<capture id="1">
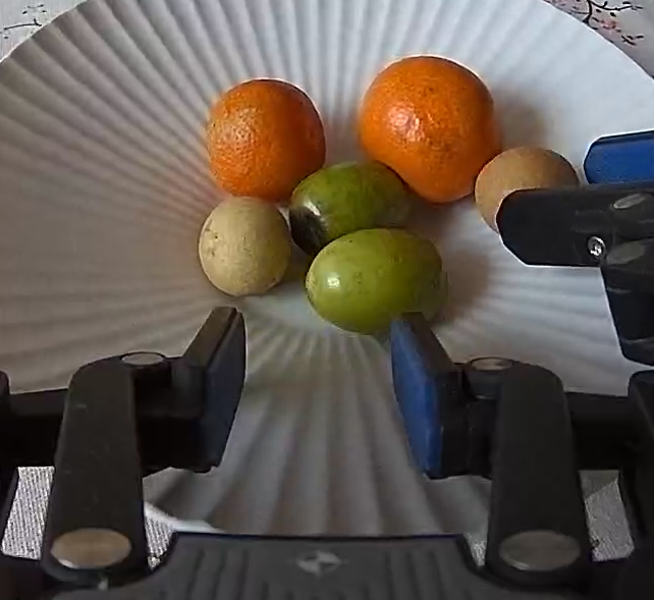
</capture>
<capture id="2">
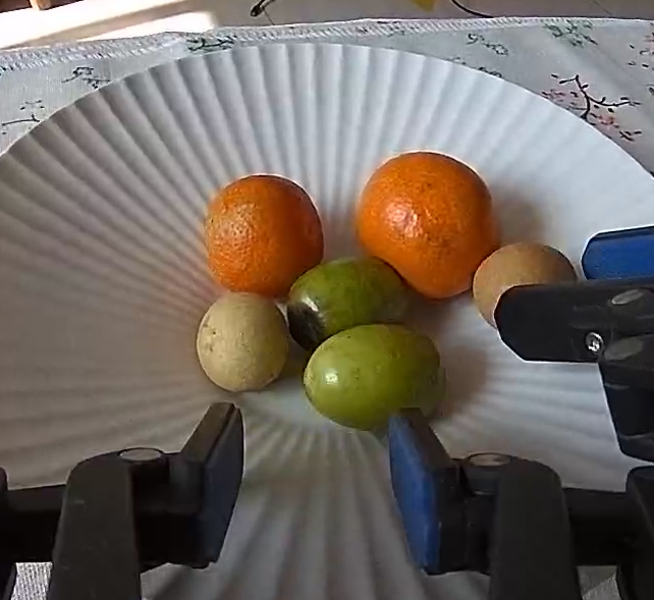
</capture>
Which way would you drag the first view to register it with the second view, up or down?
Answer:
down
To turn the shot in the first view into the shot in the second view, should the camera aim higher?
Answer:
yes
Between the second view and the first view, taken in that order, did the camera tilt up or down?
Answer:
down
